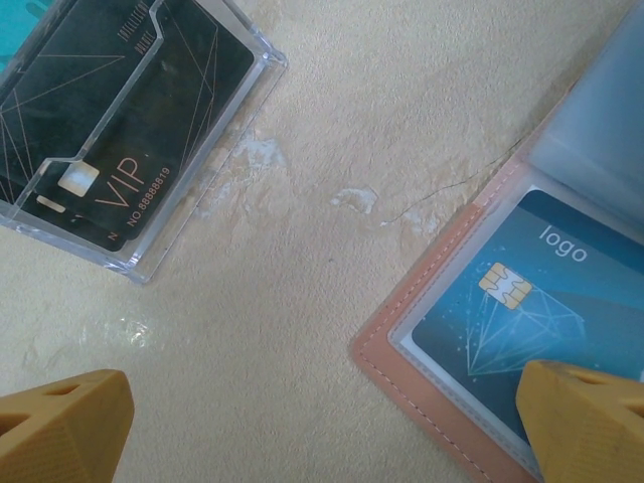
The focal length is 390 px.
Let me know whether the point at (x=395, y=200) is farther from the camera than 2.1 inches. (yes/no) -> Yes
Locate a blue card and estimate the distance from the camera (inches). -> (x=503, y=302), 4.1 inches
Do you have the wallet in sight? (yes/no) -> Yes
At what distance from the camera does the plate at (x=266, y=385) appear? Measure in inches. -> I can't see the plate here.
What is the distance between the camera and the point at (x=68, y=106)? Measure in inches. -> The depth is 4.8 inches.
